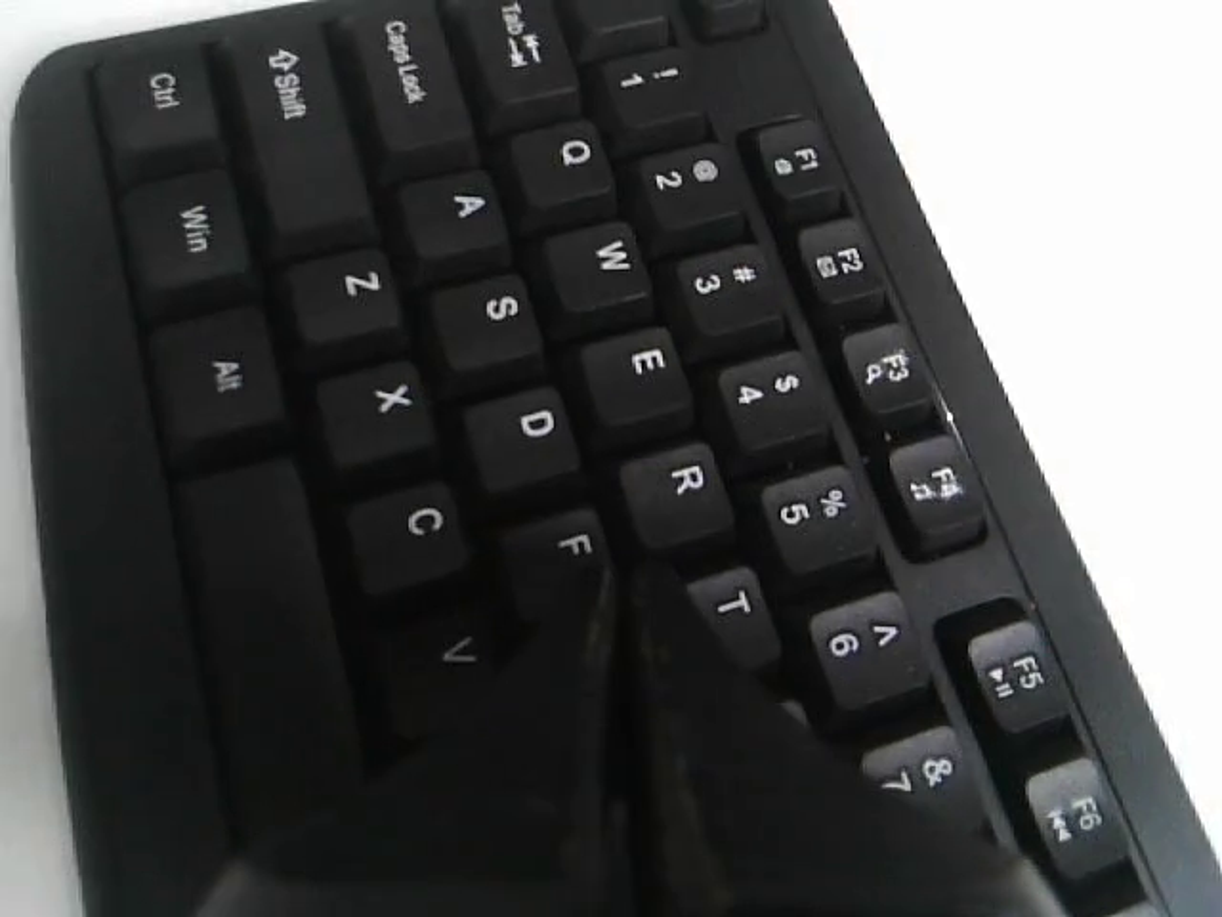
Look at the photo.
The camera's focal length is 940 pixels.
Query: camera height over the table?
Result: 15.1 centimetres
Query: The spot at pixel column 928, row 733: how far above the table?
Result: 2.5 centimetres
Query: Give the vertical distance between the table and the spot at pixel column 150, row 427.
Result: 1.7 centimetres
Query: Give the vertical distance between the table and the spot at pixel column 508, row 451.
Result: 2.3 centimetres
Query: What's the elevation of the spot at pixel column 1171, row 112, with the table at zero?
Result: 0.0 centimetres
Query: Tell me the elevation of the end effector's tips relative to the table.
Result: 2.8 centimetres
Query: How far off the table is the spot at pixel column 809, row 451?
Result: 2.2 centimetres
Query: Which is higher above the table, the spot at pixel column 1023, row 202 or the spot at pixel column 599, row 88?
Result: the spot at pixel column 599, row 88
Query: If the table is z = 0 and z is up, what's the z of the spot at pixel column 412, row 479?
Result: 2.0 centimetres
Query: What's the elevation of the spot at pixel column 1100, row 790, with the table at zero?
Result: 2.5 centimetres
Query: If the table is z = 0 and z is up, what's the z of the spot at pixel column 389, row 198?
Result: 2.1 centimetres
